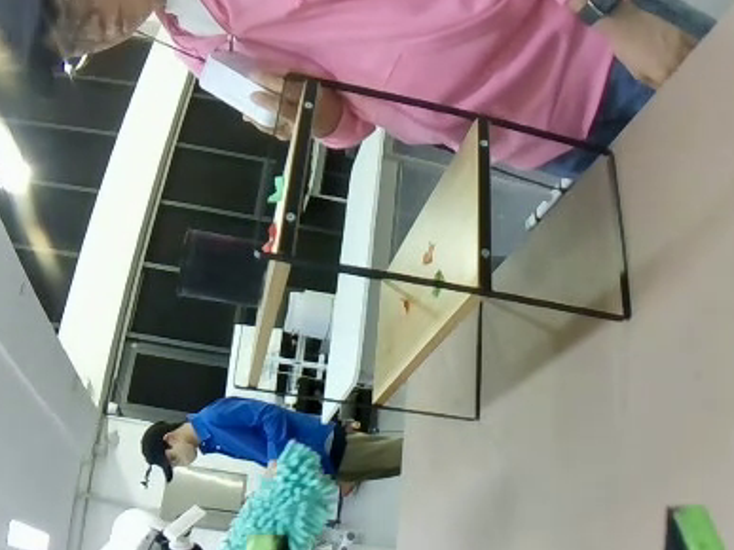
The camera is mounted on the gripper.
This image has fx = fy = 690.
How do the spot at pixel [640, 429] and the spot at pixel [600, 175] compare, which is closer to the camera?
spot at pixel [640, 429]
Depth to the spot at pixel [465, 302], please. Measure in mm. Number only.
624
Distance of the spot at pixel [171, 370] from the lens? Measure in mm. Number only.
4990
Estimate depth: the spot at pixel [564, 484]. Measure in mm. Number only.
683
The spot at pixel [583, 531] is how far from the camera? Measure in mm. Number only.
616
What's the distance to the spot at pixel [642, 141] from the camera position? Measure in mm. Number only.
666
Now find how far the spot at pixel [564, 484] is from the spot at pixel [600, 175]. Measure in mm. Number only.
346
